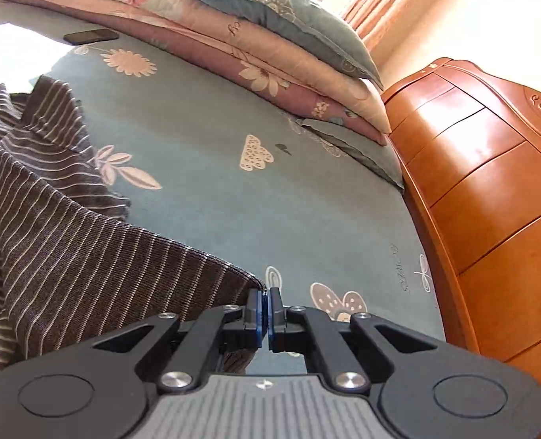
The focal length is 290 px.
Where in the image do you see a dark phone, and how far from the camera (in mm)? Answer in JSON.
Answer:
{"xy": [91, 36], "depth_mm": 578}

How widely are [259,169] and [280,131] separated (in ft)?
0.74

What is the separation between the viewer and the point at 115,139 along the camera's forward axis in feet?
1.29

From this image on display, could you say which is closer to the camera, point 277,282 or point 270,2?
point 277,282

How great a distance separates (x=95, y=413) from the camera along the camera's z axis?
0.130 feet

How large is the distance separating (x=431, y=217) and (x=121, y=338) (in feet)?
2.75

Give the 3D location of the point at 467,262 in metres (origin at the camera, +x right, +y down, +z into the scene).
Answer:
(0.471, 0.100, 0.587)

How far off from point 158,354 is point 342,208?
578mm

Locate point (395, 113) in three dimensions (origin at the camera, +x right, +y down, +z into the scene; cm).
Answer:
(59.4, -50.4, 125.2)

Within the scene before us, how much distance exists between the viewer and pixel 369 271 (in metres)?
0.51

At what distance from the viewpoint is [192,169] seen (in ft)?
1.46

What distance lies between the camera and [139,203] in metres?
0.34

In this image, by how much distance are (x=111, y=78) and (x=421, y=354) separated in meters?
0.66

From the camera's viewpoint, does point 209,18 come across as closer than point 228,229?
No

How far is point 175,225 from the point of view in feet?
1.16

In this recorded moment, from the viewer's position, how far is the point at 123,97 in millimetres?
474

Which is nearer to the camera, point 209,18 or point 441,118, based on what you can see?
point 209,18

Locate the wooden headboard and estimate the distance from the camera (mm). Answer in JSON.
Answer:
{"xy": [511, 192], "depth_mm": 560}

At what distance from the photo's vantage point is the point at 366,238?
0.58 meters
